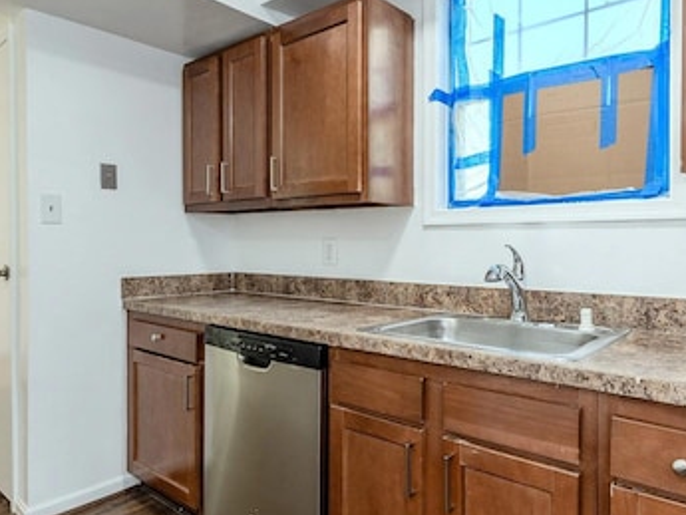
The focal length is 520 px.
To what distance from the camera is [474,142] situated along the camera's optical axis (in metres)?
2.08

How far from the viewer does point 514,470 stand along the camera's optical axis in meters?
1.28

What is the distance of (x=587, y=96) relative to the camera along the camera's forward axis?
1781 millimetres

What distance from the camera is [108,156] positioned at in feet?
8.29

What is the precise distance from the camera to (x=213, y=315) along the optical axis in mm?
2064

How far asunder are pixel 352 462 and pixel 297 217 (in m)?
1.40

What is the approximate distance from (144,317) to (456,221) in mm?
1512

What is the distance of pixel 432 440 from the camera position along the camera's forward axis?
1434mm

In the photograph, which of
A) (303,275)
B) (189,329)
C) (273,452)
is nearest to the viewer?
(273,452)

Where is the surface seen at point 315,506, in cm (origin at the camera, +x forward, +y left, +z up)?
(171, 9, -81)

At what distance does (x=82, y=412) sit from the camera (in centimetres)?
245

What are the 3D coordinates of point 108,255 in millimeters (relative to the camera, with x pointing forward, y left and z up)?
(2535, 1128, 13)

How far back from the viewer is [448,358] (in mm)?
1369

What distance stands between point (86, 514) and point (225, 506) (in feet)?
2.67

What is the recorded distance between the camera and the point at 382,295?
2.31 meters

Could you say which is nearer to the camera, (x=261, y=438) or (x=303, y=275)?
(x=261, y=438)

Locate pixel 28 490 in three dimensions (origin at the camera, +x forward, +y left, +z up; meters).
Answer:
(2.28, 1.34, -0.99)

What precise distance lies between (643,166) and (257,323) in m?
1.42

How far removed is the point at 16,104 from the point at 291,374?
69.2 inches

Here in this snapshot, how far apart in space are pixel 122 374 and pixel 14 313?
56 centimetres

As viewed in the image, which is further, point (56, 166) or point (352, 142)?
point (56, 166)

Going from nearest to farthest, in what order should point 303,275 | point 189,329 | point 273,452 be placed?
1. point 273,452
2. point 189,329
3. point 303,275
